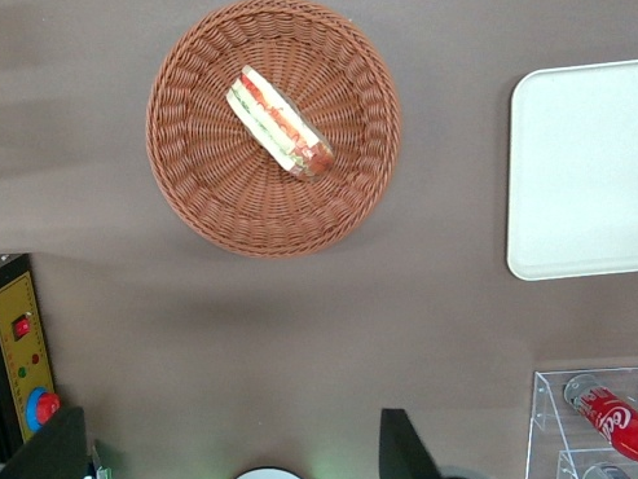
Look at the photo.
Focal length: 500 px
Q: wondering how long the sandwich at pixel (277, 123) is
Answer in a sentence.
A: The length of the sandwich at pixel (277, 123) is about 14.7cm.
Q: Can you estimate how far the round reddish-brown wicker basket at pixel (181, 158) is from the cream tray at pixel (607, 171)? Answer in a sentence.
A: The direct distance between the cream tray at pixel (607, 171) and the round reddish-brown wicker basket at pixel (181, 158) works out to 53.5cm.
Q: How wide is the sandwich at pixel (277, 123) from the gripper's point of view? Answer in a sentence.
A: Width-wise, the sandwich at pixel (277, 123) comes in at 5.2cm.
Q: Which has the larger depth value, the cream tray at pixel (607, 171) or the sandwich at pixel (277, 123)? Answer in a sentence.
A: Of the cream tray at pixel (607, 171) and the sandwich at pixel (277, 123), the camera is farther from the cream tray.
